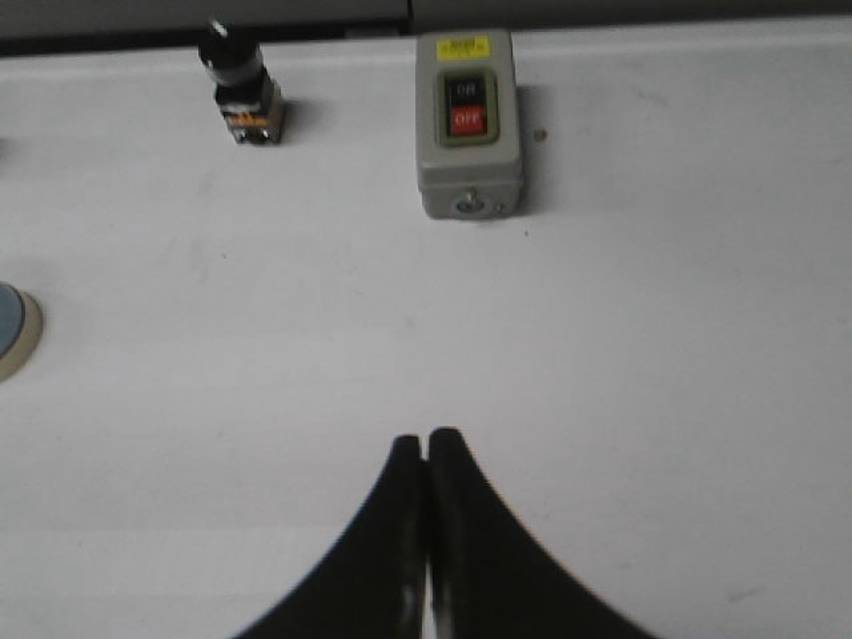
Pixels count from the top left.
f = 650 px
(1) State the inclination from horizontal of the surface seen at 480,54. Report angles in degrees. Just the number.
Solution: 2
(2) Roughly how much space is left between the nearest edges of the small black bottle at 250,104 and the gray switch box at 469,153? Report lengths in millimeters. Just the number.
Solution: 91
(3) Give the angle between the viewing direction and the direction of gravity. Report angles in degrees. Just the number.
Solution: 27
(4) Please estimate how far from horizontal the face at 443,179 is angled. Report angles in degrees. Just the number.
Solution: 85
